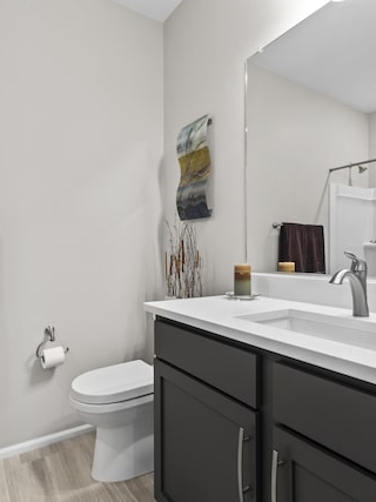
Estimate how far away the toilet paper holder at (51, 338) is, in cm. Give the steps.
Edge pixels: (36, 349), (69, 349)
Physical span ~ 18.8 cm
Span in pixels = 69 - 36 = 33 px
Focal length ~ 350 px
Distance from the camera = focal length * physical span / span in pixels = 350 * 18.8 / 33 = 199.4 cm
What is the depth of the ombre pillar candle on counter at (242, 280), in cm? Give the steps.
Edge pixels: (242, 263), (242, 296)
Physical span ~ 14.8 cm
Span in pixels = 296 - 263 = 33 px
Distance from the camera = focal length * physical span / span in pixels = 350 * 14.8 / 33 = 157.0 cm
